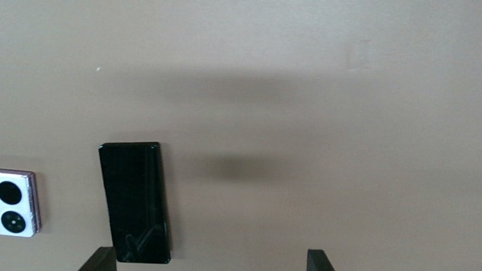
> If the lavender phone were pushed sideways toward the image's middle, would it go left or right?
right
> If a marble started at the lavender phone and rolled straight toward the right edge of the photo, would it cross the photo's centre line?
yes
